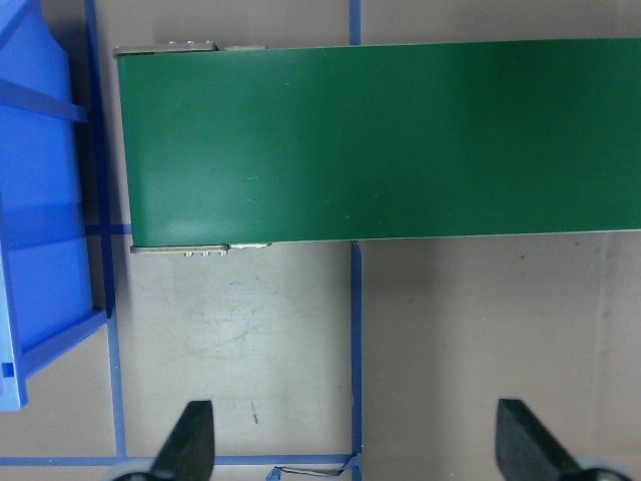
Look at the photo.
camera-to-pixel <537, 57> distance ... 36.1 cm.
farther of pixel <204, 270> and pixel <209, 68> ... Pixel <204, 270>.
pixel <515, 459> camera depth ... 13.1 cm.
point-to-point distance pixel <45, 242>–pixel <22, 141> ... 8.0 cm.
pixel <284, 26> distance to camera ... 42.1 cm.
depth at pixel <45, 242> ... 37.3 cm.
